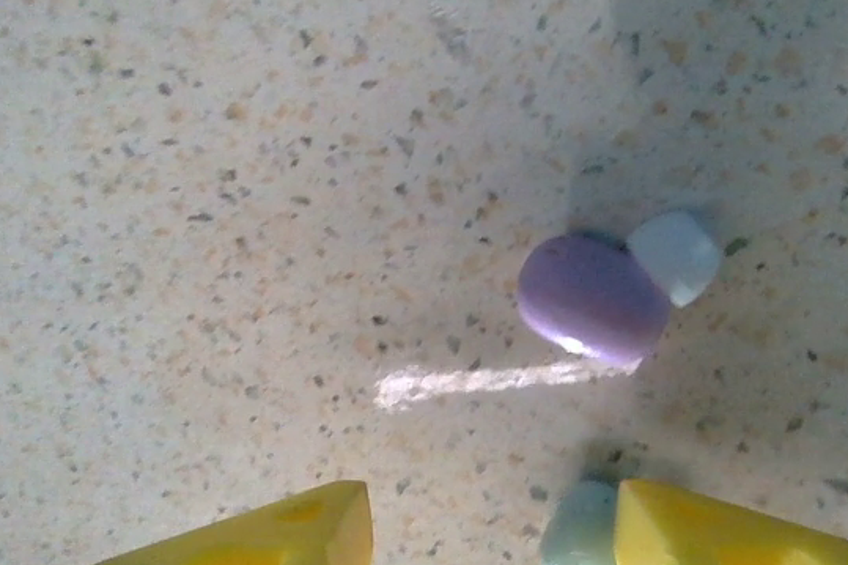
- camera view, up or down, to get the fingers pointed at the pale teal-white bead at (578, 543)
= down
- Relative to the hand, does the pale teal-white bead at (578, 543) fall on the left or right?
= right
